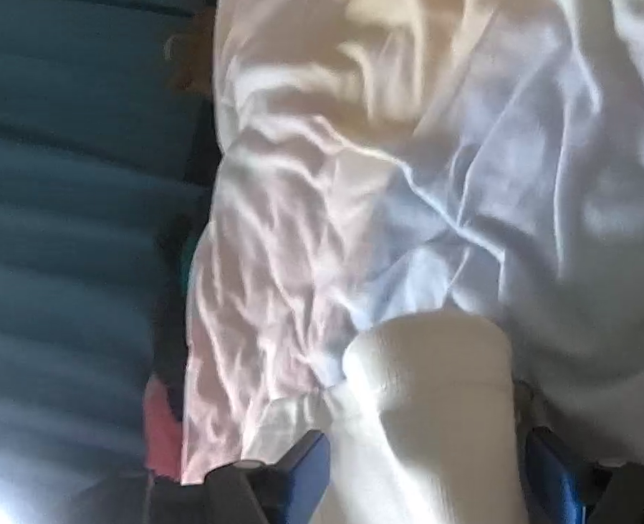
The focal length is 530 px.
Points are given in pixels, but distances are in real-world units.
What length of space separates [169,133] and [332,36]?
4.478 ft

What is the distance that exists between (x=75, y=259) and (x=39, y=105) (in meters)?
0.525

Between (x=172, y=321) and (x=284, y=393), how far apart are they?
978mm

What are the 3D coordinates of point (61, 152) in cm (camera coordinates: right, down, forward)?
(-83.1, -35.6, 152.1)

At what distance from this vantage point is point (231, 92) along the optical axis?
0.578 meters

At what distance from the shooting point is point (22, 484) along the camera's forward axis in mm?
1348

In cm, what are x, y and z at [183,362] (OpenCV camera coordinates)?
(-34.2, 23.4, 125.4)

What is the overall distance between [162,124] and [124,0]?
1.673 feet

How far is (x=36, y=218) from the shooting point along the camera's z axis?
1.479 metres

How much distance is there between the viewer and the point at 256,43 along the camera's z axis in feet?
1.734

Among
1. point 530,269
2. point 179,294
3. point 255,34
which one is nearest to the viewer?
point 530,269

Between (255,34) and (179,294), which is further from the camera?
(179,294)

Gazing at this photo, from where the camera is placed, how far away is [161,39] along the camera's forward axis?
1.672 meters

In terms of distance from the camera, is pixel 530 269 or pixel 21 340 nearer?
pixel 530 269

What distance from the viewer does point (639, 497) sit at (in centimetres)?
7.0

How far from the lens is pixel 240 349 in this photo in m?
0.482

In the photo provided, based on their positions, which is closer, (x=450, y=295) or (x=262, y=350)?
(x=450, y=295)

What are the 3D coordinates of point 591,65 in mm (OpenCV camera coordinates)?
(91, -73, 162)

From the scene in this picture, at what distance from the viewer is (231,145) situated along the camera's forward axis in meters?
0.578

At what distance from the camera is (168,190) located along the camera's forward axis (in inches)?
64.11

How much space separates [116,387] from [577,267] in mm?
1580

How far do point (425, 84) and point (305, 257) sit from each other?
0.161 m

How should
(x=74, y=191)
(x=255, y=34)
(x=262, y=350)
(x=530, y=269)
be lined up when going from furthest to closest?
(x=74, y=191), (x=255, y=34), (x=262, y=350), (x=530, y=269)
